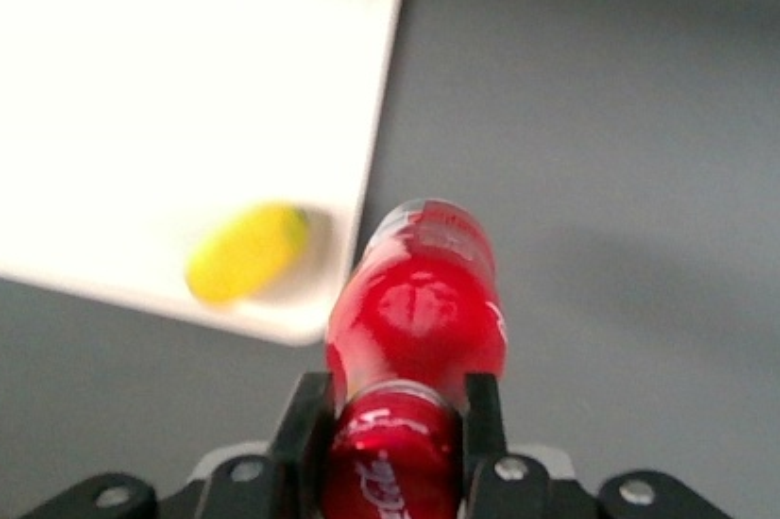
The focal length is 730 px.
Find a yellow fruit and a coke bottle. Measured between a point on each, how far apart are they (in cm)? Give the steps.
Yellow fruit: pixel (255, 248), depth: about 43.4 cm
Coke bottle: pixel (414, 323), depth: about 17.1 cm
Difference across the image: about 10.2 cm
Depth difference = 43.4 - 17.1 = 26.3 cm
Total distance = sqrt(difference across the image^2 + depth difference^2) = sqrt(10.2^2 + 26.3^2) = 28.2 cm
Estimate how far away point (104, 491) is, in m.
0.105
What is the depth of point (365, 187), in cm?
47.0
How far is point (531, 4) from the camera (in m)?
0.449
